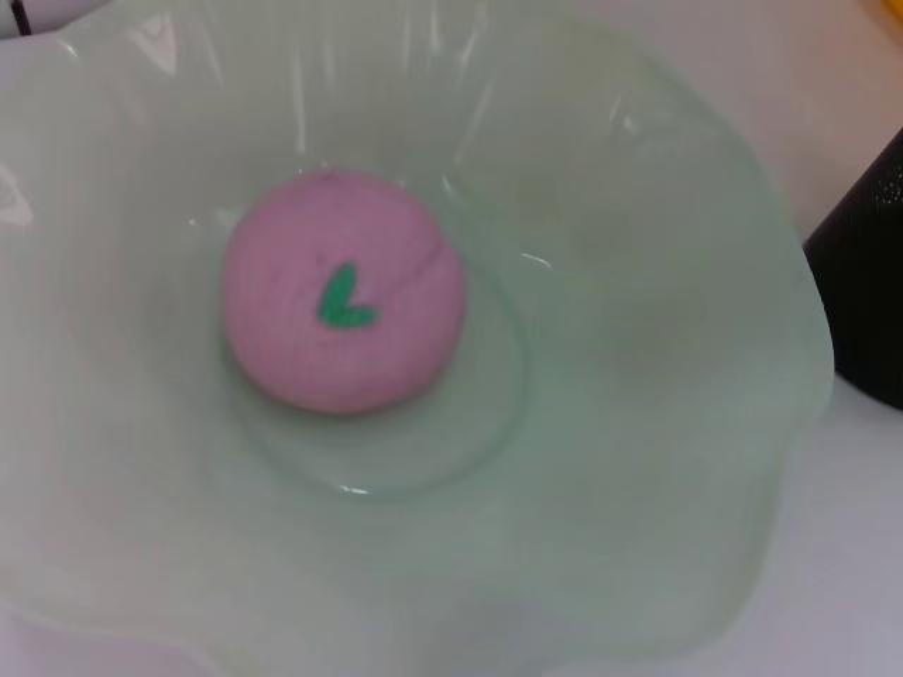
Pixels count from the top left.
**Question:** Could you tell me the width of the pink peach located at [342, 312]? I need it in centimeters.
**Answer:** It's about 6.3 centimeters across.

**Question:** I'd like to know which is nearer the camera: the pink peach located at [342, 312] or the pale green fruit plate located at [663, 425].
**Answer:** The pink peach is closer.

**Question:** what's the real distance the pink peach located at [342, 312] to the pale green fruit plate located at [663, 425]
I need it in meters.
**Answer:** Close to 0.101 meters.

